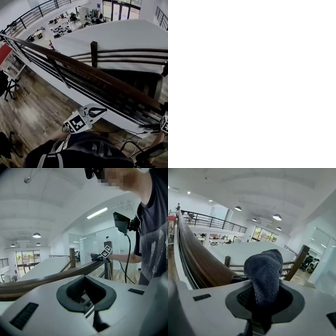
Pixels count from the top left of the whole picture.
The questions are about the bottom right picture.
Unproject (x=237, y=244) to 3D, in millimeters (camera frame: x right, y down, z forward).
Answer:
(-477, -249, 2004)

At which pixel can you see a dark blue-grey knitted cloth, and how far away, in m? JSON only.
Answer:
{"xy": [264, 267], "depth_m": 0.081}

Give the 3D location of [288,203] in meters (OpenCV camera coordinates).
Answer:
(1.762, -2.605, 2.218)

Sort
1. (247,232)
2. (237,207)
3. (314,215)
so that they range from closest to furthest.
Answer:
(314,215) → (237,207) → (247,232)

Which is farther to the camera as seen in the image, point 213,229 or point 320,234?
point 213,229

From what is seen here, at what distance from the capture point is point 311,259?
242.1 centimetres

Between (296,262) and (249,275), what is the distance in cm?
145.9

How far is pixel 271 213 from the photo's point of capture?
399.1 cm

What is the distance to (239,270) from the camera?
2071mm

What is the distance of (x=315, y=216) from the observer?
82.0 cm

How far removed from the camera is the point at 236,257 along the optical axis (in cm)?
208.6

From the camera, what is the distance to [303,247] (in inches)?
41.13

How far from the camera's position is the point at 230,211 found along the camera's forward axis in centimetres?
535.0

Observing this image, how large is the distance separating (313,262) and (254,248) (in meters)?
4.230

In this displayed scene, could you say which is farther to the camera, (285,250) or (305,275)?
(305,275)

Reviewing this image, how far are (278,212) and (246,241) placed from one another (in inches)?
216.23

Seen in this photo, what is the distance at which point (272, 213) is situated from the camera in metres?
4.025

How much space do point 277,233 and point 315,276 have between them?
5.649 meters
